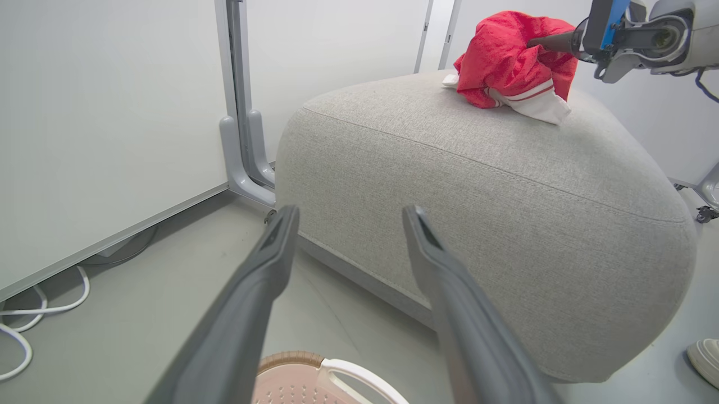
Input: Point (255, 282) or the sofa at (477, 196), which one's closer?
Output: point (255, 282)
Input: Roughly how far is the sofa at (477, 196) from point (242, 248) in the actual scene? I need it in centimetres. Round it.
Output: 52
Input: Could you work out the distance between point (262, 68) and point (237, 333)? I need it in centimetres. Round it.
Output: 72
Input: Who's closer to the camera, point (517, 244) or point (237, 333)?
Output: point (237, 333)
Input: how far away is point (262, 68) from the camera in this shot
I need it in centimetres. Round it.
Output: 66
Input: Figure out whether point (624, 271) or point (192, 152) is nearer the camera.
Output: point (624, 271)
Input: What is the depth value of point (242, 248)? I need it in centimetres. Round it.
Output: 61
